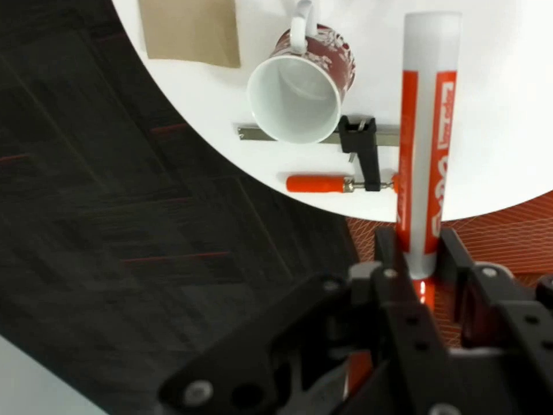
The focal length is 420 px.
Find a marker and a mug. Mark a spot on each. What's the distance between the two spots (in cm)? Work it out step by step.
Marker: at (429, 150), depth ≈ 13.8 cm
Mug: at (295, 101), depth ≈ 46.0 cm
Difference across the image ≈ 12.4 cm
Depth difference = 46.0 - 13.8 = 32.2 cm
Total distance = sqrt(difference across the image^2 + depth difference^2) = sqrt(12.4^2 + 32.2^2) = 34.5 cm
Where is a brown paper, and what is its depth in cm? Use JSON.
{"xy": [190, 31], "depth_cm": 46.3}
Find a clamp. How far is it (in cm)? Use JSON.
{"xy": [362, 142], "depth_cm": 49.2}
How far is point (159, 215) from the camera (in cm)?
193.2
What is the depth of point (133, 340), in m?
2.93
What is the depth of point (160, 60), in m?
0.49
